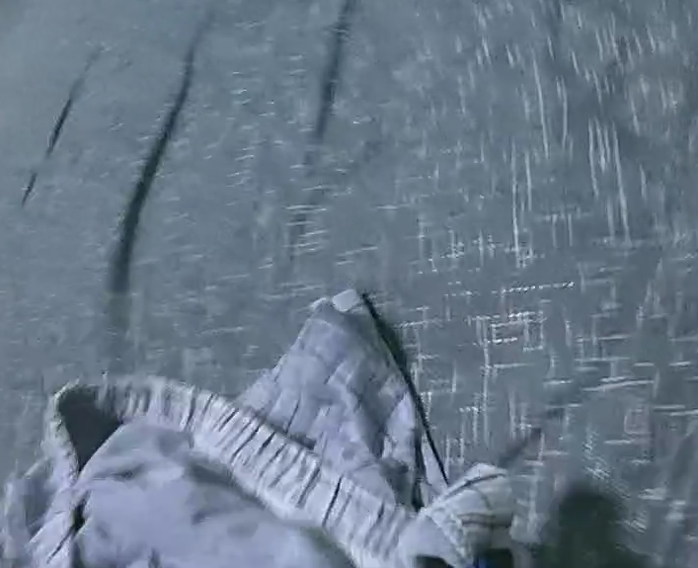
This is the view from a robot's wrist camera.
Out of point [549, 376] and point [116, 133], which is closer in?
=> point [549, 376]
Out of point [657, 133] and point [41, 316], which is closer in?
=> point [657, 133]
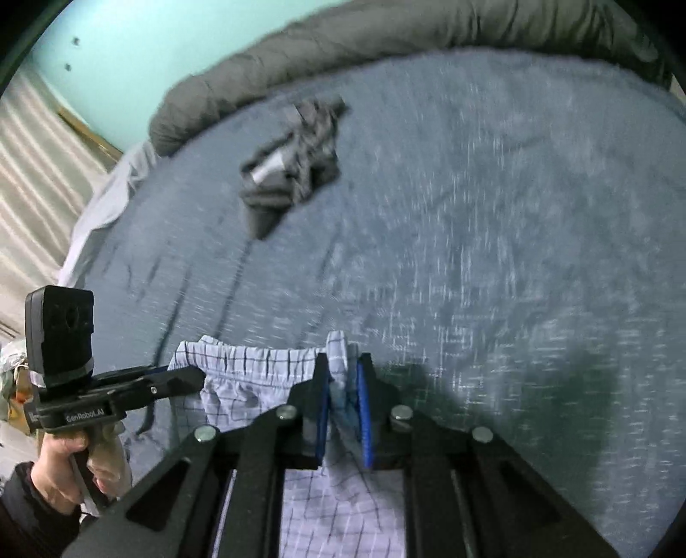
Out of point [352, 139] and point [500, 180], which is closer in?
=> point [500, 180]
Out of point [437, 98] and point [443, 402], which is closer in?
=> point [443, 402]
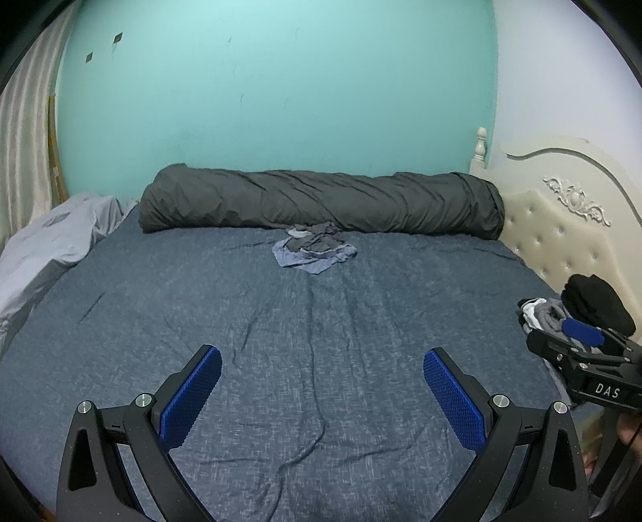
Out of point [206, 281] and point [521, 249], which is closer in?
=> point [206, 281]
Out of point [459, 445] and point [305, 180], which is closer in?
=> point [459, 445]
